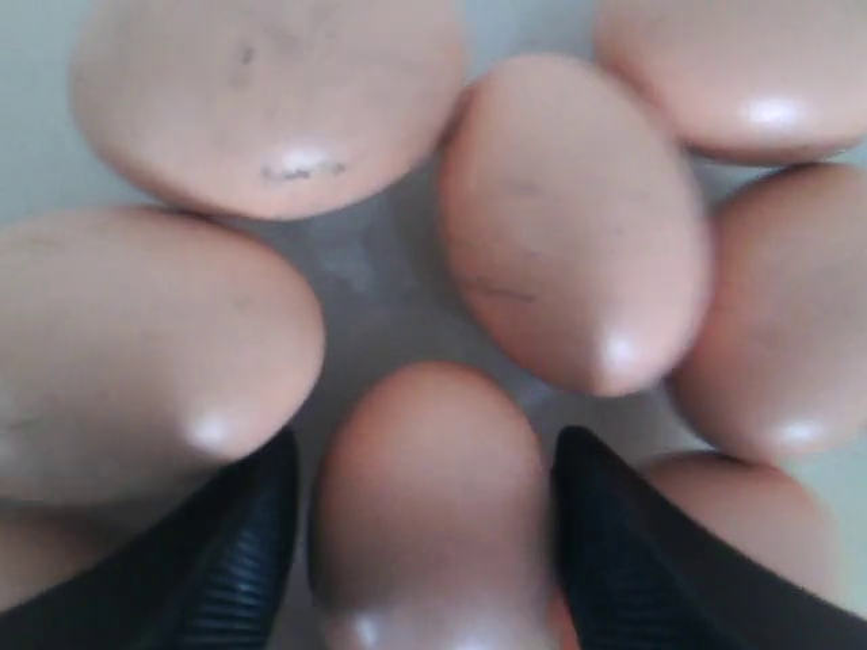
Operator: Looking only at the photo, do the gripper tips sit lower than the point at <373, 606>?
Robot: no
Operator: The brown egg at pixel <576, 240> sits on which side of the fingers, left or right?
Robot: right
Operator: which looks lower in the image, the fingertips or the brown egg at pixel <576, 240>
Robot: the fingertips
